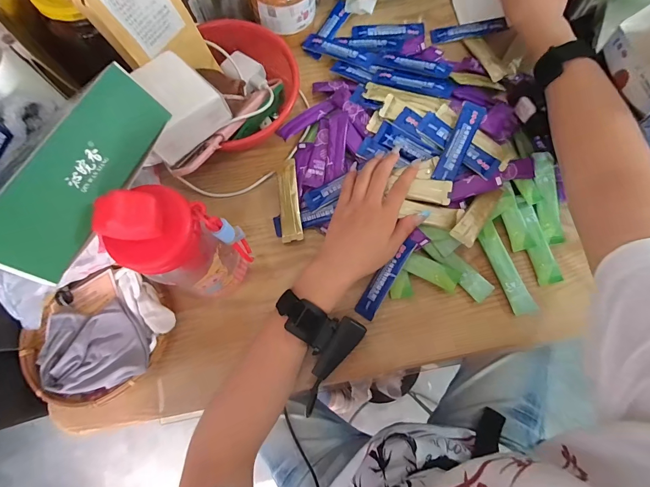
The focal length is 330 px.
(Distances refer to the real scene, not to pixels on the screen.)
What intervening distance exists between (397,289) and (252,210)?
8.15 inches

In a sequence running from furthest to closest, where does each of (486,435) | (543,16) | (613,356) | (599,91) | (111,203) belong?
(486,435), (543,16), (599,91), (613,356), (111,203)

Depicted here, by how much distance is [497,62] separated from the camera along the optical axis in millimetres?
446

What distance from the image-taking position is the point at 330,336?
0.345 metres

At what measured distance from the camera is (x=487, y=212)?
0.381m

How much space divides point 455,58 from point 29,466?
1.612 meters

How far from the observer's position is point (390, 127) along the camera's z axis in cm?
39.4

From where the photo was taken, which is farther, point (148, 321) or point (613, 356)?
point (148, 321)

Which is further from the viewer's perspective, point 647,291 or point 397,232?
point 397,232

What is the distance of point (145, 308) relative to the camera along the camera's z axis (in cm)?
36.2

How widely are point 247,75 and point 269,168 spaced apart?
122 millimetres

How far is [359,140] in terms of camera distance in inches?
16.19

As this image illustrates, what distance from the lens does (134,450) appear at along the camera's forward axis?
94.7 centimetres

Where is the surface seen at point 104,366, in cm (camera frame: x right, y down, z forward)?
(-23.3, 13.0, 34.4)

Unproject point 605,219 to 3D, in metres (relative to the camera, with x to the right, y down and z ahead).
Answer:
(0.244, -0.021, 0.283)

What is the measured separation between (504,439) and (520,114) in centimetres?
47.5

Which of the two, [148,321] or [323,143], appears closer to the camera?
[148,321]

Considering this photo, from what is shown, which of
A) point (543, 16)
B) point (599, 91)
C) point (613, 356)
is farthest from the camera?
point (543, 16)

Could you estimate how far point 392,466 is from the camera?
43.9cm

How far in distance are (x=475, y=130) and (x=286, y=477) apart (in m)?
0.582

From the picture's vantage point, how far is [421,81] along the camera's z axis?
412 mm

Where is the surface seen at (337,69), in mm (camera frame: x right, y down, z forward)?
(18, -239, 448)

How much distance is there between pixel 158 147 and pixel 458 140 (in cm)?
32.5
